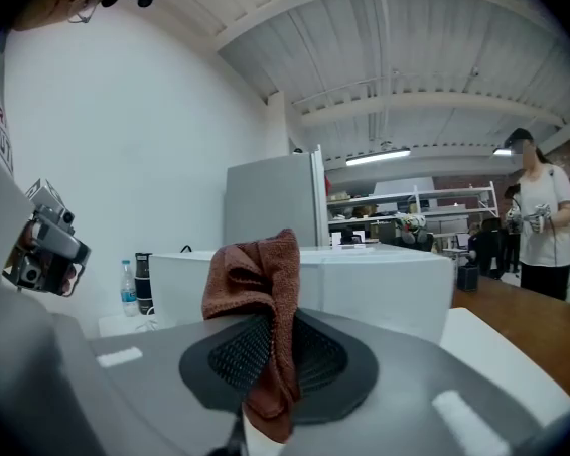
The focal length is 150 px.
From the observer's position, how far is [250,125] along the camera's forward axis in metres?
1.303

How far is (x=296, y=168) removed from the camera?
2.478 feet

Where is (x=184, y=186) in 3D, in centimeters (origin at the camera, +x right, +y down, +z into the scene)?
(-54.8, -23.0, 73.7)

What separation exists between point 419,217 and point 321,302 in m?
1.931

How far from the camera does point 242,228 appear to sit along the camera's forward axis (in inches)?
31.35

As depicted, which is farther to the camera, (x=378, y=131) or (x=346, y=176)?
(x=346, y=176)

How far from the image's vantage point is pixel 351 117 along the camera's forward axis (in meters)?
1.861

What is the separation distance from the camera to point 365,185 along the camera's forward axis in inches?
141.56

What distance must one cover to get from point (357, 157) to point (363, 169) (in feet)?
3.103

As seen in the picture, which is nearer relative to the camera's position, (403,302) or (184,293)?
(403,302)

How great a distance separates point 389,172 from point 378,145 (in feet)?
2.769

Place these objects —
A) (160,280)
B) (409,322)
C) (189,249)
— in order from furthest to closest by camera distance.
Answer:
(189,249) > (160,280) > (409,322)

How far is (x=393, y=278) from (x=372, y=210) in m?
3.510

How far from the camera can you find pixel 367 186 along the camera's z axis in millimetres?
3620

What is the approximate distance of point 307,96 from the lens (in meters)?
1.667

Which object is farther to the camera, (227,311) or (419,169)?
(419,169)

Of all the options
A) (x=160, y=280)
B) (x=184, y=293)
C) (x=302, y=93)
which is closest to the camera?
(x=184, y=293)

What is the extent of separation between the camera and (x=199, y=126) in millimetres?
819

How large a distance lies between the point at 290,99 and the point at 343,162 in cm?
203.0

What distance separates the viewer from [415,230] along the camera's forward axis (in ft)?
4.417

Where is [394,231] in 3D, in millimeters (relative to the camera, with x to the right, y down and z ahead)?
(1394, 29, 1698)

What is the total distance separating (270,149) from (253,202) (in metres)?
0.982

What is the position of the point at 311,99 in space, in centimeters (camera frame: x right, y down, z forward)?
(35.8, -176.0, 171.5)
